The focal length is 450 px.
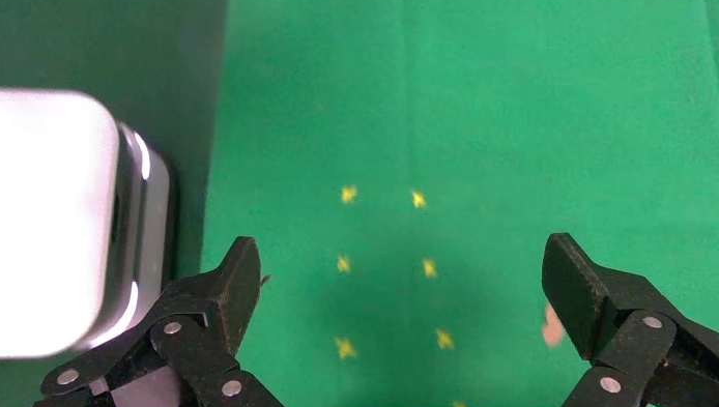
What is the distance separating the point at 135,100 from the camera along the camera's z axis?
0.430 metres

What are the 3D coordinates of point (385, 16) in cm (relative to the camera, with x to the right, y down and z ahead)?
(2.6, -18.1, 44.4)

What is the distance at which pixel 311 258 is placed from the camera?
39.2cm

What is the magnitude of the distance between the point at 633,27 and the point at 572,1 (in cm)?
6.4

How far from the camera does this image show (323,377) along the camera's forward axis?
1.213ft

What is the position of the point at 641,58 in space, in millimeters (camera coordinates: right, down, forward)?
(273, -140, 430)

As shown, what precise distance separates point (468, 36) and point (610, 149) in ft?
0.559

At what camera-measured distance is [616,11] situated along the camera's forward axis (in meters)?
0.442

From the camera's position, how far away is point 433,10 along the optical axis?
44.4 cm

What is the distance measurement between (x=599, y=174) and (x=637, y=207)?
1.76 inches

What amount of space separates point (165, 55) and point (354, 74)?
0.182m

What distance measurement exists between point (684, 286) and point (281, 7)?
450 mm

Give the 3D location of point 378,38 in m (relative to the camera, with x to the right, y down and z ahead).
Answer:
(0.019, -0.157, 0.438)

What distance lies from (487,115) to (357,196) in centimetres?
14.3

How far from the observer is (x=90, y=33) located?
447 millimetres

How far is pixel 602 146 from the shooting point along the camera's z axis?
16.16 inches

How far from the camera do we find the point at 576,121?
0.416 m

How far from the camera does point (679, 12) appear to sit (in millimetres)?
441
